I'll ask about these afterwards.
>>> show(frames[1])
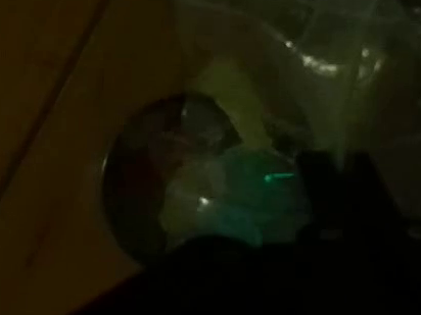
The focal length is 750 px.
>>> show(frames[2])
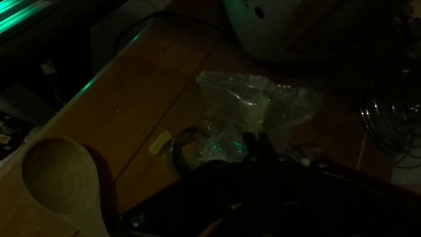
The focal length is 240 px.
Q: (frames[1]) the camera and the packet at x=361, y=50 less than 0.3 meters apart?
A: yep
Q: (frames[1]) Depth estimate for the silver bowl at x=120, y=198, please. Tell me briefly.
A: The z-distance from the camera to the silver bowl at x=120, y=198 is 0.241 meters.
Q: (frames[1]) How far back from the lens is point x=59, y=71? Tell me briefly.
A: The estimated depth of point x=59, y=71 from the camera is 0.261 meters.
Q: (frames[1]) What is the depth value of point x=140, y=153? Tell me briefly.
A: The camera sees point x=140, y=153 at a depth of 0.247 meters.
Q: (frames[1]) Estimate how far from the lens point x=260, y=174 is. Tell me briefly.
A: From where the picture was taken, point x=260, y=174 is about 0.183 meters away.
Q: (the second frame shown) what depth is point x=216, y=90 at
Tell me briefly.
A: From the lens, point x=216, y=90 is about 0.185 meters away.
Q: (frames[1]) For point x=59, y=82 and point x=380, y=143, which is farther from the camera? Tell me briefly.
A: Of point x=59, y=82 and point x=380, y=143, the one farther from the camera is point x=59, y=82.
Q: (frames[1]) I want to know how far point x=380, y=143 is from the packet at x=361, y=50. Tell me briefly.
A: The packet at x=361, y=50 lies at a distance from point x=380, y=143 of about 0.022 meters.
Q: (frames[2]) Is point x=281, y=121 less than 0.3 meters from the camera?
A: yep
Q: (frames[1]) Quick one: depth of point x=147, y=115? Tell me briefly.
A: Point x=147, y=115 has a depth from the camera of 0.247 meters.
